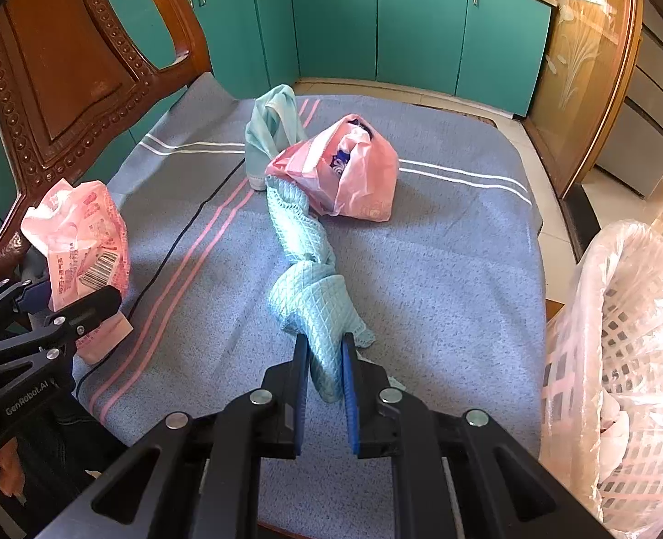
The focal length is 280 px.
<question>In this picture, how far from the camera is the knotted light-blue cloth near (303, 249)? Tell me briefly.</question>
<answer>145 mm or so.</answer>
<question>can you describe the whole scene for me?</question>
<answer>a black gripper is holding a twisted light blue cloth over a seat covered with blue-grey fabric that has pink and white stripes. crumpled pink plastic is lying on the seat, and another gripper at the left has a pink printed wrapper by it. there's a carved wooden chair back, teal cabinets behind, and a lined plastic basket on the right.</answer>
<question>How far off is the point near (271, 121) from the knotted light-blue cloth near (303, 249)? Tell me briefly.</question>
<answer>My estimate is 115 mm.</answer>
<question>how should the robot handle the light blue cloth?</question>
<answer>keep a firm grip on the end and lift it slowly so it doesn't drag other things along.</answer>
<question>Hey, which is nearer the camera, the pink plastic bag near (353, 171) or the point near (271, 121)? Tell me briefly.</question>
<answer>The pink plastic bag is the nearer one.</answer>
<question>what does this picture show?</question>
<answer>robot grippers working over a fabric-covered chair seat with a light blue cloth and some crumpled pink plastic on it.</answer>
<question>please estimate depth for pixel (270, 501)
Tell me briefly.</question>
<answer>It's 98 mm away.</answer>
